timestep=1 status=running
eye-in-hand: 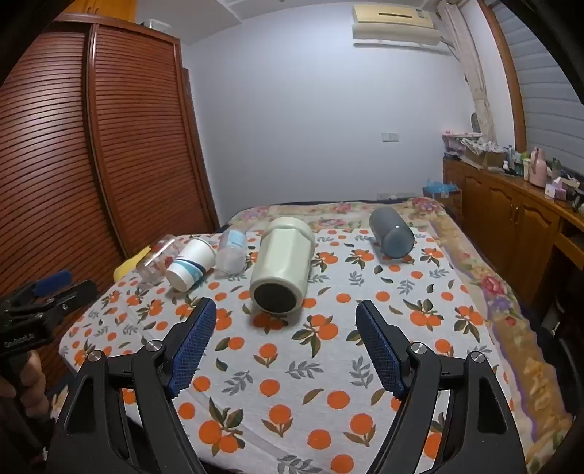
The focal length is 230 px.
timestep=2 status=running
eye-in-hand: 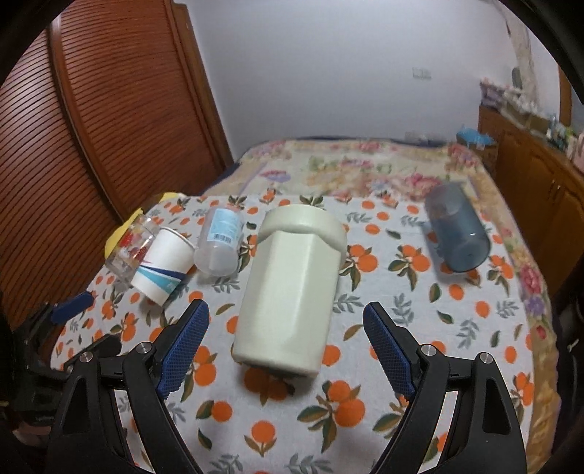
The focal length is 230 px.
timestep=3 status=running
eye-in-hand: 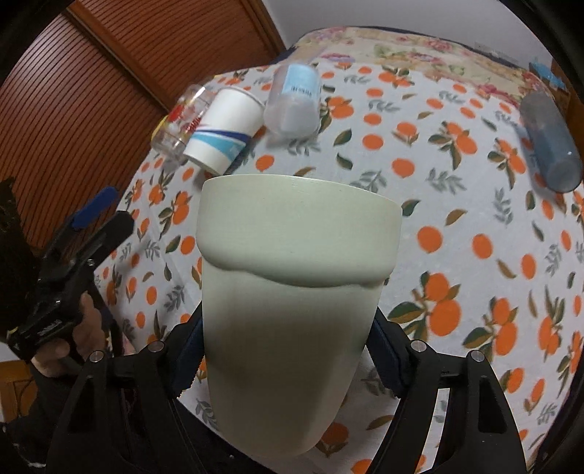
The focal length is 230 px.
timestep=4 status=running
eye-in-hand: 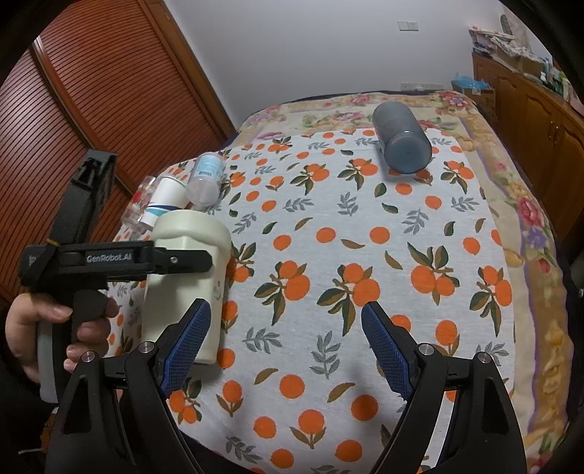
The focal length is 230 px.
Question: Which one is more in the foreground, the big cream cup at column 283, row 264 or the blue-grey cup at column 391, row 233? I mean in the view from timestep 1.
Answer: big cream cup

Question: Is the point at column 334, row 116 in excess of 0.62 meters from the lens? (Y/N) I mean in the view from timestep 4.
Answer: Y

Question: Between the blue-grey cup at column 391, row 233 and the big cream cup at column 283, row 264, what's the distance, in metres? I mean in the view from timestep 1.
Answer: 0.19

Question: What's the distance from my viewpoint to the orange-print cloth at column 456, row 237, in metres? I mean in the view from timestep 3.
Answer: 0.14

